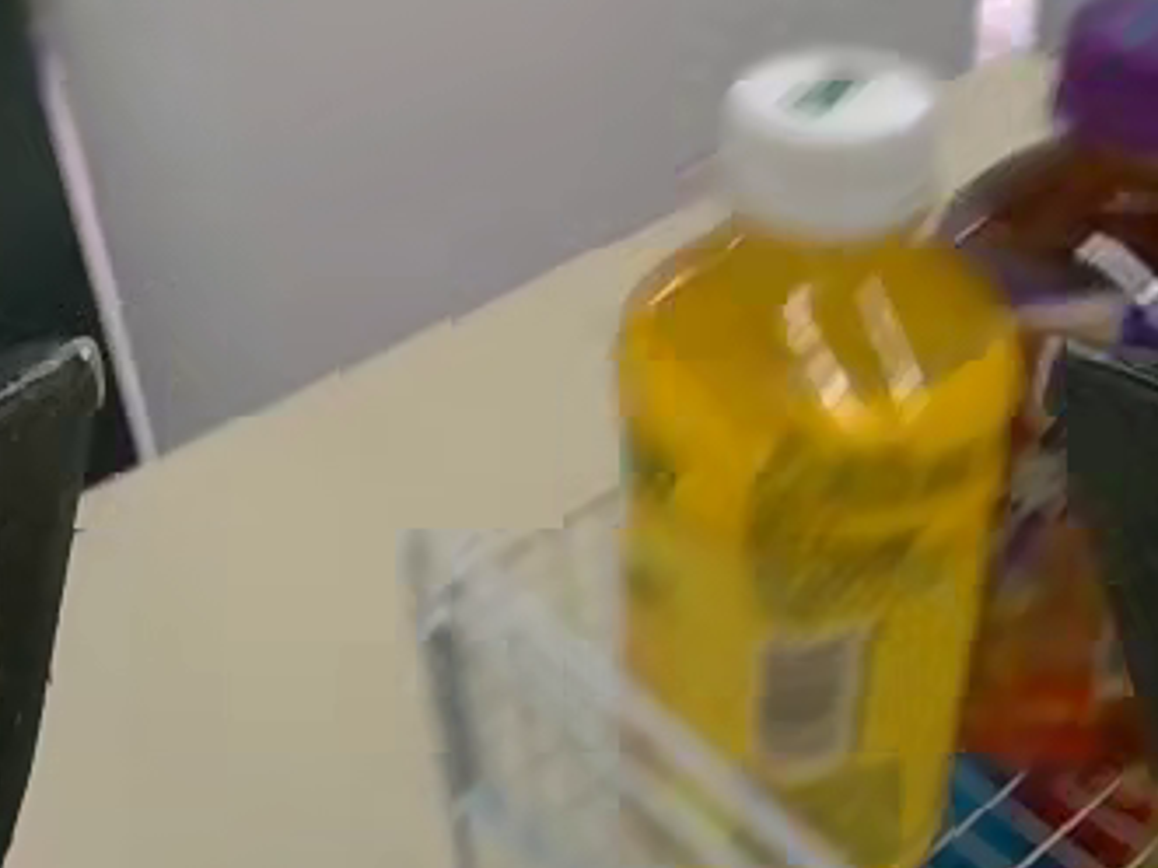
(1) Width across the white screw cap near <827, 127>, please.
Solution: 0.031m
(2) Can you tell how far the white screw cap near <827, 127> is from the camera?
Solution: 0.196m
